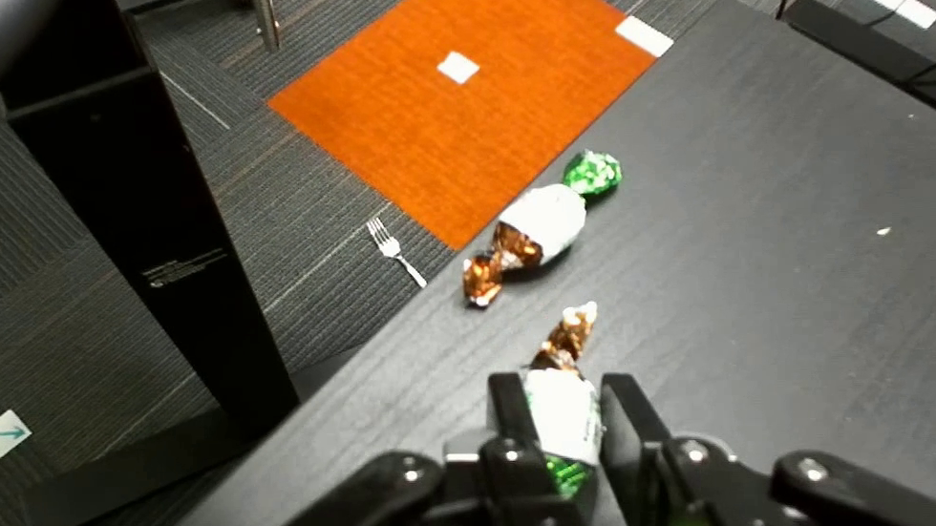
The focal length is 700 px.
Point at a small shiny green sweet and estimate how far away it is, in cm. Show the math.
Position in the image: (593, 171)
Edges: (570, 162), (615, 185)
Size in pixels = √((615 − 570)² + (185 − 162)²) = 51 px
Real size ≈ 1.6 cm
Depth = focal length × real size ÷ size in pixels = 700 × 1.6 ÷ 51 = 22.0 cm
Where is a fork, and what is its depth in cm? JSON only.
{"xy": [390, 247], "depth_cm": 109.3}
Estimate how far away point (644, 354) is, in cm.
20.1
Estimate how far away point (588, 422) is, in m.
0.164
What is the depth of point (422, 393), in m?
0.193
